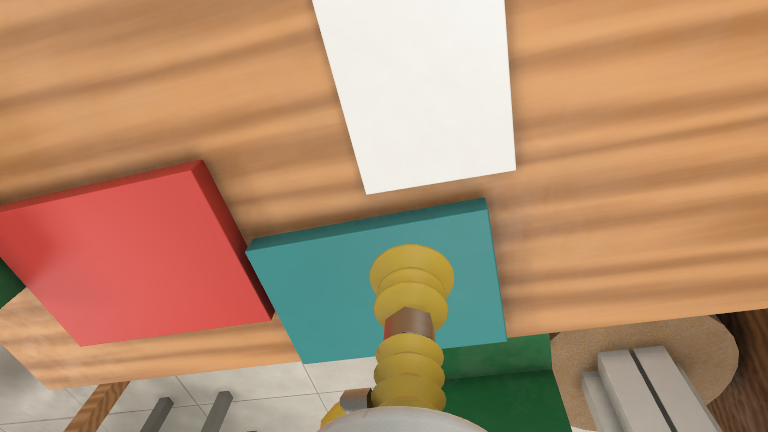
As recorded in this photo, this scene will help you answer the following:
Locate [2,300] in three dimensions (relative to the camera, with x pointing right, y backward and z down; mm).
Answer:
(-475, -519, 105)

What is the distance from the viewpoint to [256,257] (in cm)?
48.7

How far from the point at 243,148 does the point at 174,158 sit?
0.268 feet

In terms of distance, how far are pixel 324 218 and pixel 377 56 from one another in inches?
7.59

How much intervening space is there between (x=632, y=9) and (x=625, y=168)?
15.0 cm

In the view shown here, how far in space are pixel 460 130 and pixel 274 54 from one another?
191 mm

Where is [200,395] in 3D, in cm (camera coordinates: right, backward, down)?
(-84.0, -190.6, 82.2)

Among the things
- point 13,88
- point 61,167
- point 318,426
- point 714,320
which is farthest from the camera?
point 318,426

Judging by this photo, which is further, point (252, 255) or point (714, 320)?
point (714, 320)

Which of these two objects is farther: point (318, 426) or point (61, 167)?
point (318, 426)

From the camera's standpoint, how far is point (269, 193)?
1.550 feet

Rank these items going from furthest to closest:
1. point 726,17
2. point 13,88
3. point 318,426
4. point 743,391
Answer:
point 318,426, point 743,391, point 13,88, point 726,17

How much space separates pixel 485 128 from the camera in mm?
406

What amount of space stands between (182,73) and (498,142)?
1.043 feet

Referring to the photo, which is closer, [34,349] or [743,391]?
[34,349]

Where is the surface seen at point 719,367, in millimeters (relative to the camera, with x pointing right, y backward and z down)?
(834, -1036, 377)

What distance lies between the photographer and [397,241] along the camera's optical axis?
1.509 feet

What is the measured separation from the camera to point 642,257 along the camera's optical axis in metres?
0.48

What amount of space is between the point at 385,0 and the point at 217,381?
189.6 cm

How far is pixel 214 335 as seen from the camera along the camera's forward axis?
60.6 centimetres

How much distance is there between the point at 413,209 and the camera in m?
0.47

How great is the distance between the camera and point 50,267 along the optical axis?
51.8cm

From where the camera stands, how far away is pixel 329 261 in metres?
0.48
